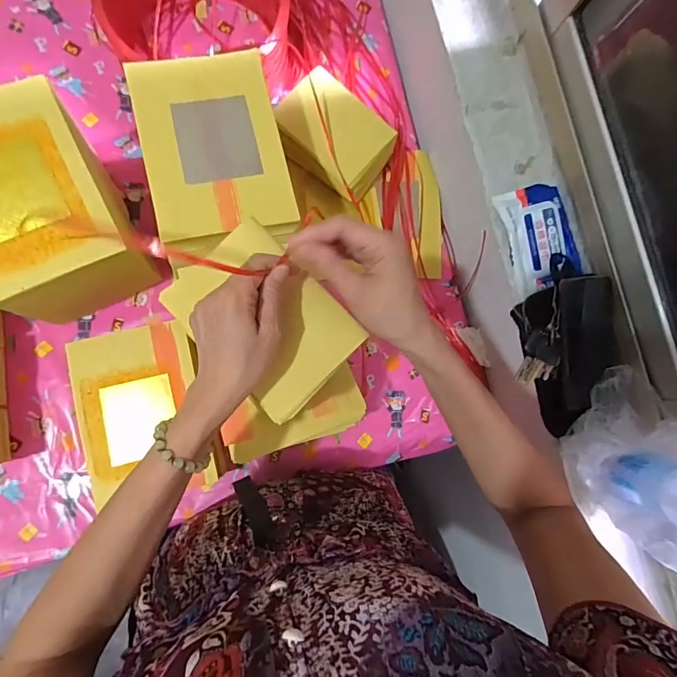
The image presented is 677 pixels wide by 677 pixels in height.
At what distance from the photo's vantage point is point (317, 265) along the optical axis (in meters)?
0.32

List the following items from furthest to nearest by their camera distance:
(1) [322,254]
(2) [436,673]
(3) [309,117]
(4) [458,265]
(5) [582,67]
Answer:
(4) [458,265]
(3) [309,117]
(5) [582,67]
(1) [322,254]
(2) [436,673]

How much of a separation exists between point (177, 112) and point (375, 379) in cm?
45.9

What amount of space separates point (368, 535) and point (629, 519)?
1.060 ft

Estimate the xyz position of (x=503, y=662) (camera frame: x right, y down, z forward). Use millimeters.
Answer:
(85, 167, 215)

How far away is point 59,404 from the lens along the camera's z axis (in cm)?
61.6

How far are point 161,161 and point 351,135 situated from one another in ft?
0.96

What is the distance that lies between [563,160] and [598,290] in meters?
0.19

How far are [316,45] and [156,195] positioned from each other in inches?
17.63

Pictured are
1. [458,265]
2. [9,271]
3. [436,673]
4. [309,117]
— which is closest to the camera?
[436,673]

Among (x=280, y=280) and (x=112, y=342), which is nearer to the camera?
(x=280, y=280)

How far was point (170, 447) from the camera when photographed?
0.32 m

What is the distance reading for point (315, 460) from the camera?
64.3 centimetres

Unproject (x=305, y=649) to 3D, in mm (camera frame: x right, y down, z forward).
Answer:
(-19, 177, 238)

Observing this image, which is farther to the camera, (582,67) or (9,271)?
(582,67)

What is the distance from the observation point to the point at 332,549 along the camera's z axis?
322 millimetres

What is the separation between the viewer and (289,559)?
33.2cm

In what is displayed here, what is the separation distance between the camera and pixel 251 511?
1.476 ft

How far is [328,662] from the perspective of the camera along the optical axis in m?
0.23

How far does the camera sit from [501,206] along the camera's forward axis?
58.0cm

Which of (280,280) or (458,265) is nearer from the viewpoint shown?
(280,280)

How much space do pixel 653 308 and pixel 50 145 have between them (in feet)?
2.43

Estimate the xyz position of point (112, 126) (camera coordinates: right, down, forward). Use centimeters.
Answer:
(-36.6, -34.4, 67.6)
